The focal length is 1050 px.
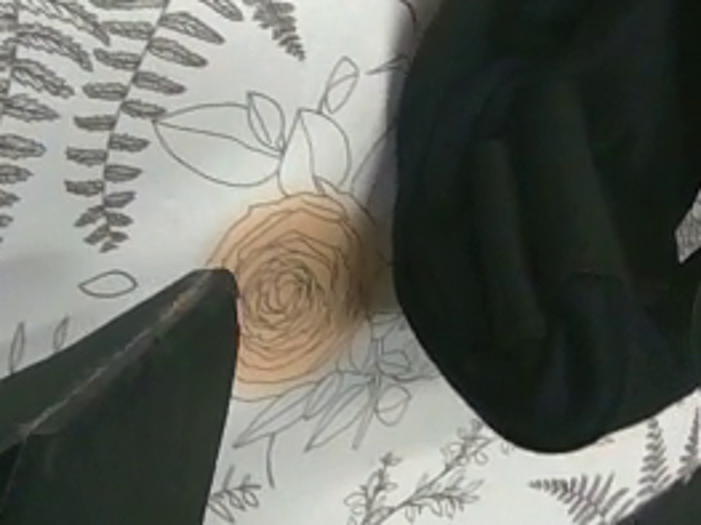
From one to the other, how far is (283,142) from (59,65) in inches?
1.68

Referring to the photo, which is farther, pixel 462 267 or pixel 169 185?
pixel 462 267

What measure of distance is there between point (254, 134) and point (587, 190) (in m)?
0.062

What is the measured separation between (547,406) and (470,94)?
59 millimetres

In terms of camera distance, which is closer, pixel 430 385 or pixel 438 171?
pixel 438 171

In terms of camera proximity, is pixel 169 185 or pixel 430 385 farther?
pixel 430 385

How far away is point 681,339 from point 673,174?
0.119 feet

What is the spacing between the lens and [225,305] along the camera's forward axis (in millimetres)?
152

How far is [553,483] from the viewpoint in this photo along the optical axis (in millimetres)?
272

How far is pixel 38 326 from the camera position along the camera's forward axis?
173 mm

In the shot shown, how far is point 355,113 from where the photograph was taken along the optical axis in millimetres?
194

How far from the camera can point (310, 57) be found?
0.183 meters

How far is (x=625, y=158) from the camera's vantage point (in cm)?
20.6

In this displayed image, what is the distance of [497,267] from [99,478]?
0.105 meters

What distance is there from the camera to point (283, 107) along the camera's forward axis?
0.184 m

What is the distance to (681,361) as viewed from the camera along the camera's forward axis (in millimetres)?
204

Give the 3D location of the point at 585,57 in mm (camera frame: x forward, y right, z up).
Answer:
(196, 45, 40)

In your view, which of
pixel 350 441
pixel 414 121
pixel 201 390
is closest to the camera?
pixel 201 390

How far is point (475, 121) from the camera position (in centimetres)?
19.7

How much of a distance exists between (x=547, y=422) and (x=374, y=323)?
0.042 metres

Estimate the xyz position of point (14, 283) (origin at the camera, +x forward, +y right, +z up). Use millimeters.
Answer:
(168, -51, -3)

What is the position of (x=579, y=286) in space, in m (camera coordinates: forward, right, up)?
(0.187, 0.041, -0.004)

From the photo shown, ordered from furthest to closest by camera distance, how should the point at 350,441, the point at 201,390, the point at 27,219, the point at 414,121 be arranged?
1. the point at 350,441
2. the point at 414,121
3. the point at 27,219
4. the point at 201,390
